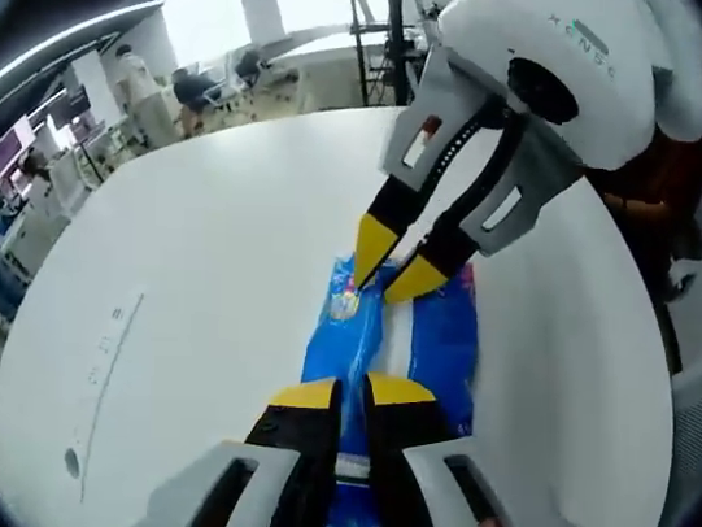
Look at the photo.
Which of the soft pack at (418,345) and the table at (204,281) is at the front, depth-wise? Format: JSON
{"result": "soft pack"}
Say how much deeper point (305,36) sits than point (369,352). Report lengths in mm. No need to be exact. Format: JSON
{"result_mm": 3123}
Give me the depth of point (467,117). Report lengths in mm. No need to be exact. Format: JSON
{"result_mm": 96}
